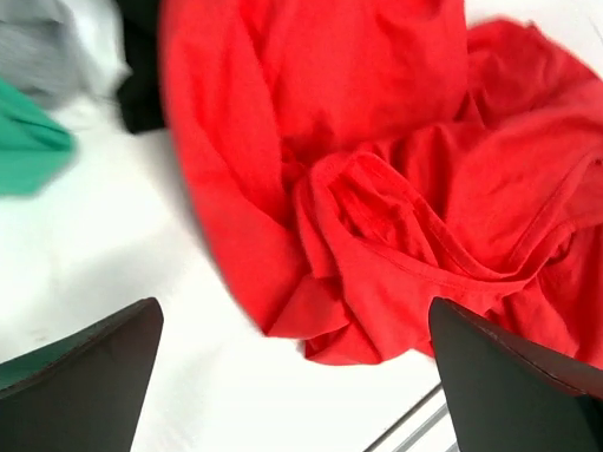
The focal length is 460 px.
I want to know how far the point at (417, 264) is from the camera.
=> about 291 millimetres
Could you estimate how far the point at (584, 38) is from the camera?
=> about 406 millimetres
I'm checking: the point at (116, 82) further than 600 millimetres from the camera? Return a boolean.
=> false
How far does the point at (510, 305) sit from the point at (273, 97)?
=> about 215 millimetres
